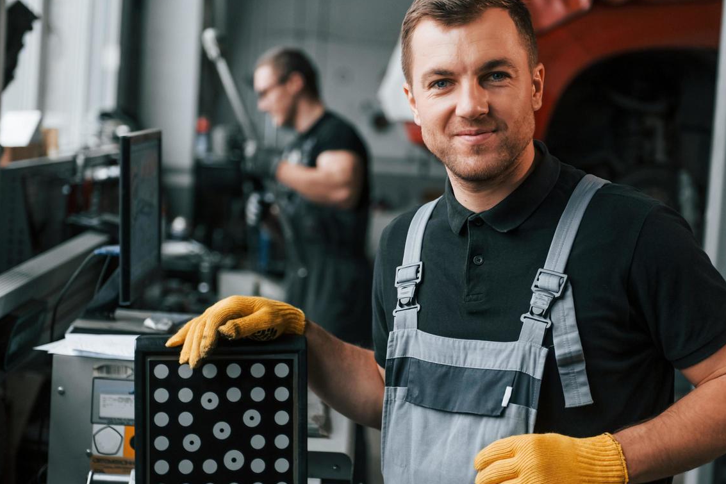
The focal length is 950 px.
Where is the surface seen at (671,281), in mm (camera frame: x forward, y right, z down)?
(1361, 445, 57)

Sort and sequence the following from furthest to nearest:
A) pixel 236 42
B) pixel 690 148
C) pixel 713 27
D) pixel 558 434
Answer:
pixel 236 42 > pixel 690 148 > pixel 713 27 > pixel 558 434

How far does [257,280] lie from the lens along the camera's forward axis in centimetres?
452

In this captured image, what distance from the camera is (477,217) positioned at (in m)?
1.53

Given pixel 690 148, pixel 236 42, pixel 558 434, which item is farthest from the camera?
pixel 236 42

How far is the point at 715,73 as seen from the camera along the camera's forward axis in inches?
210

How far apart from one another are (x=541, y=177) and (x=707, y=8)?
11.4ft

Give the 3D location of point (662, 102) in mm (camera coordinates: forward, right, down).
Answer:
(5436, 1713, -799)

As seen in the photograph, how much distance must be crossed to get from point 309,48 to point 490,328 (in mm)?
7153

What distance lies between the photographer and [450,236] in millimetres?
1574

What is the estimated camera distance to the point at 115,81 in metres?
5.71

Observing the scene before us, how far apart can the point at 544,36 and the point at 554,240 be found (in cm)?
317

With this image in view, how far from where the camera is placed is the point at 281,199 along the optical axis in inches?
156

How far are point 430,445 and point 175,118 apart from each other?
4.85 m

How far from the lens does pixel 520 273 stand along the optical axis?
1.47 m

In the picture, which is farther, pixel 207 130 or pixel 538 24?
pixel 207 130

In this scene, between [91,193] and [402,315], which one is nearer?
[402,315]

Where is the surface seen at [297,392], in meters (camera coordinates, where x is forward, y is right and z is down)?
(1.53, -0.11, 0.24)

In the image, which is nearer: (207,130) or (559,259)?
(559,259)

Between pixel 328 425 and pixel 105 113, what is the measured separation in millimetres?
3258

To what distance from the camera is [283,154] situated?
3929 millimetres

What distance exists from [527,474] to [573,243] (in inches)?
14.0

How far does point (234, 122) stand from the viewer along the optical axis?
328 inches
